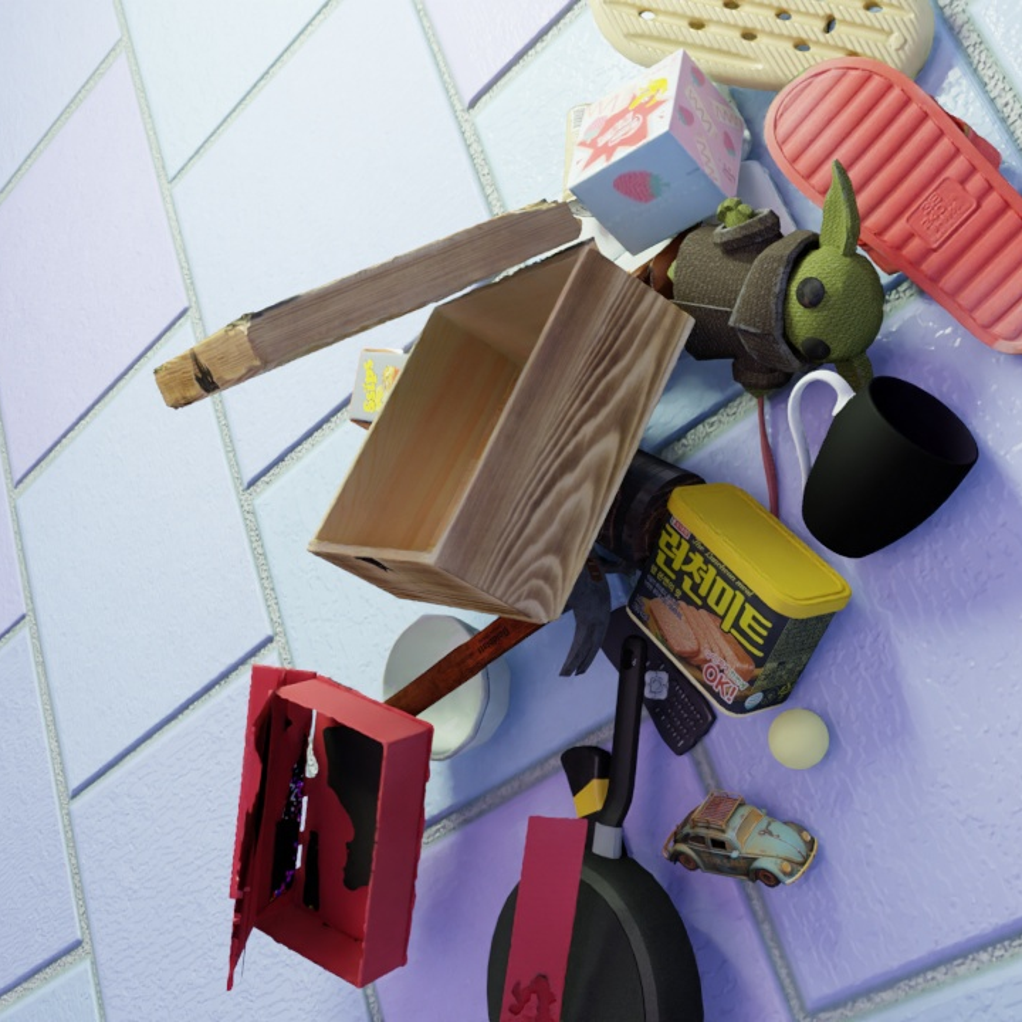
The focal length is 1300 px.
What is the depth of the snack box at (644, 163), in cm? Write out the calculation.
Edges: (579, 204), (734, 104)
Physical size ~ 13.0 cm
Apparent size = sqrt((734 - 579)**2 + (204 - 104)**2) = 184 px
Distance from the camera = focal length * physical size / apparent size = 1300 * 13.0 / 184 = 91.8 cm
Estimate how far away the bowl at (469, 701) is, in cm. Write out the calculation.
Edges: (406, 627), (488, 739)
Physical size ~ 11.2 cm
Apparent size = sqrt((488 - 406)**2 + (739 - 627)**2) = 139 px
Distance from the camera = focal length * physical size / apparent size = 1300 * 11.2 / 139 = 104.7 cm
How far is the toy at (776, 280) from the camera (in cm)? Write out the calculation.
Edges: (839, 163), (839, 374)
Physical size ~ 14.0 cm
Apparent size = 374 - 163 = 211 px
Distance from the camera = focal length * physical size / apparent size = 1300 * 14.0 / 211 = 86.3 cm
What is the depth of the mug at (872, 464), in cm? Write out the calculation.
Edges: (797, 452), (978, 452)
Physical size ~ 11.6 cm
Apparent size = 978 - 797 = 181 px
Distance from the camera = focal length * physical size / apparent size = 1300 * 11.6 / 181 = 83.3 cm
